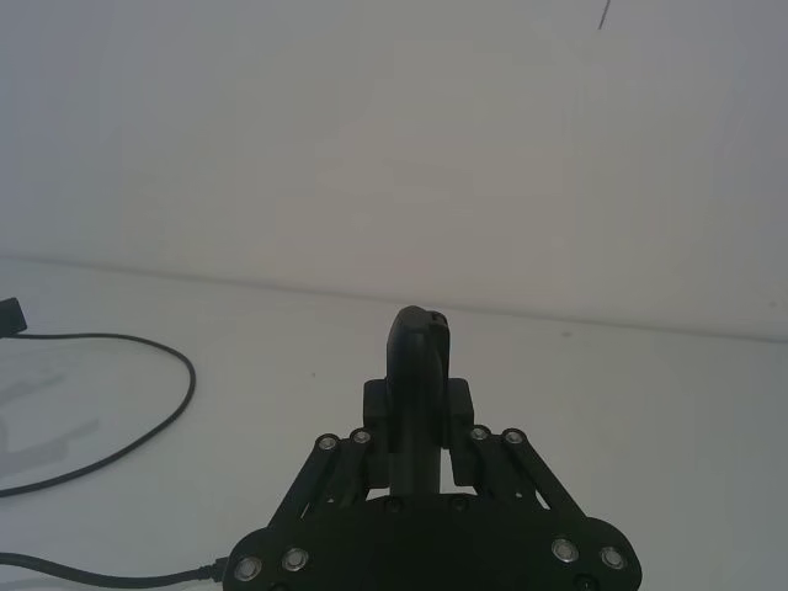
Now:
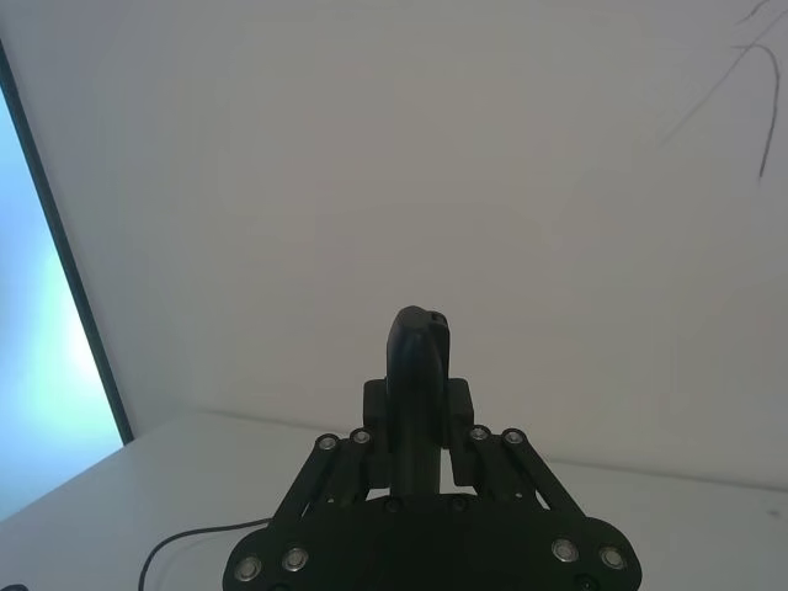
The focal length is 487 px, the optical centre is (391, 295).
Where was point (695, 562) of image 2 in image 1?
[506, 368]
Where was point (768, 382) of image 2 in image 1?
[586, 228]
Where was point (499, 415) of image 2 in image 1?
[355, 255]
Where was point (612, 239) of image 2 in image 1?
[481, 75]
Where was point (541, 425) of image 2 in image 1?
[393, 266]
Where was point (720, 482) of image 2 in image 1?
[536, 319]
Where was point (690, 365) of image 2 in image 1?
[529, 209]
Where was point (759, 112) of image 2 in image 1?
out of view
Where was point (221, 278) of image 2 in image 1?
[49, 77]
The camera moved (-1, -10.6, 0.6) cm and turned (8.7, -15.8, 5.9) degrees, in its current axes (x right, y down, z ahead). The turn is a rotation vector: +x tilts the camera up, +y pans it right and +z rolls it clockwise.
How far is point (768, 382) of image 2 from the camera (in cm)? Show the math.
Match in image 1: (586, 228)
Lens distortion: small
Corrected for the turn = (586, 228) rotated by (-8.7, 15.8, -5.9) degrees = (756, 267)
Parallax in y = 267 - 382 = -115 px
Pixels from centre = 267 - 295 = -28 px
Depth = (focal length * move down - pixels from centre * move ahead) / parallax = (487 * (-10.6) - (-28) * 0.6) / (-115) = (-5162.2 - (-16.8)) / (-115) = -5145.4 / (-115) = 44.7 cm
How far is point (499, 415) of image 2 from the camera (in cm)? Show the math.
Match in image 1: (355, 255)
Lens distortion: small
Corrected for the turn = (355, 255) rotated by (-8.7, 15.8, -5.9) degrees = (491, 326)
Parallax in y = 326 - 415 = -89 px
Pixels from centre = 326 - 295 = 31 px
Depth = (focal length * move down - pixels from centre * move ahead) / parallax = (487 * (-10.6) - 31 * 0.6) / (-89) = (-5162.2 - 18.6) / (-89) = -5180.8 / (-89) = 58.2 cm
